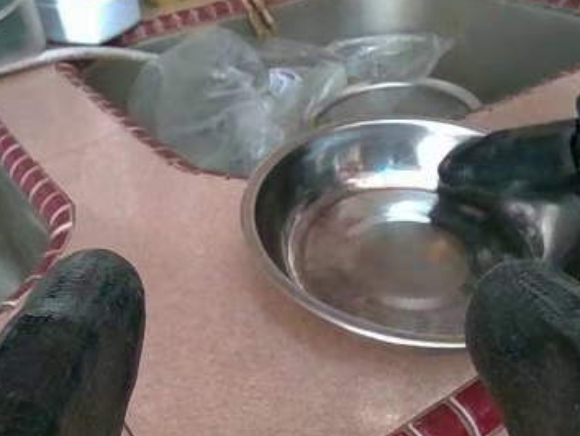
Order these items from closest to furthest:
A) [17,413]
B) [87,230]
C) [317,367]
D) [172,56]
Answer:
[17,413] → [317,367] → [87,230] → [172,56]

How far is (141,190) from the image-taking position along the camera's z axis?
359 mm

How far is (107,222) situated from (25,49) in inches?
10.16

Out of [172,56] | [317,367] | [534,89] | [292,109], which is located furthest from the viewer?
[292,109]

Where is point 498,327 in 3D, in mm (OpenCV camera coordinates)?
(30, 16, 95)

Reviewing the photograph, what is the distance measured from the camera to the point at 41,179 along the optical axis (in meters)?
0.385

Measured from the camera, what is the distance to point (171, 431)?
0.225m

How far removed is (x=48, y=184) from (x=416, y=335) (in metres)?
0.241

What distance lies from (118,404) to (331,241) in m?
0.226

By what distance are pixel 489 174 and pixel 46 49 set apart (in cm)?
41.6

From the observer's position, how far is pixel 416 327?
264 millimetres

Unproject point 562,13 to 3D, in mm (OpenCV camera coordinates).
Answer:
(240, -180, 598)

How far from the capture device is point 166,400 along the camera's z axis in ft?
0.777

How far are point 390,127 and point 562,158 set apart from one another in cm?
8.7

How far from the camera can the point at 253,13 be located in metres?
0.662

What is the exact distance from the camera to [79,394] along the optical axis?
70 millimetres

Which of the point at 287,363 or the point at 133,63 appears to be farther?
the point at 133,63

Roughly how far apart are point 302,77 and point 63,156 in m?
0.337

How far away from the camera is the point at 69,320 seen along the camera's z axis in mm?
78

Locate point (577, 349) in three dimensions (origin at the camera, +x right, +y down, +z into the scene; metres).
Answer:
(0.032, 0.015, 0.075)

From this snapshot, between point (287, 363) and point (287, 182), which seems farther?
point (287, 182)

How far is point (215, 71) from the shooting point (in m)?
0.608

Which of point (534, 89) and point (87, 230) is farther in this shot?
point (534, 89)
